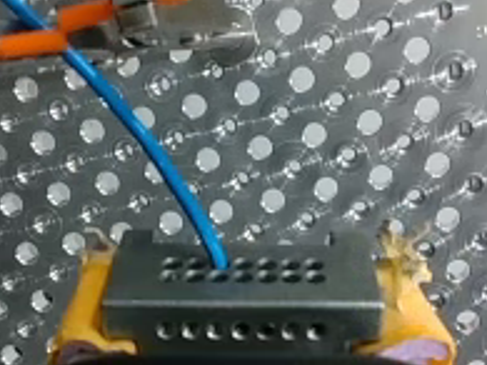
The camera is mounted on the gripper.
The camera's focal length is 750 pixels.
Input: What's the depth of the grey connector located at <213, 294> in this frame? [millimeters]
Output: Roughly 116 mm from the viewpoint.
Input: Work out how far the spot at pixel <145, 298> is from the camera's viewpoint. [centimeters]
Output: Approximately 11.5 cm.
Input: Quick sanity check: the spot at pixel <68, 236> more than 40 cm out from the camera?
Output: Nope.
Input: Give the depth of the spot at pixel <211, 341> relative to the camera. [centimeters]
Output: Approximately 11.5 cm.
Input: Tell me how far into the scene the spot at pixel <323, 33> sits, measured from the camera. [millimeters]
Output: The depth is 266 mm.
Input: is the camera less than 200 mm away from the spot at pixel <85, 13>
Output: Yep.
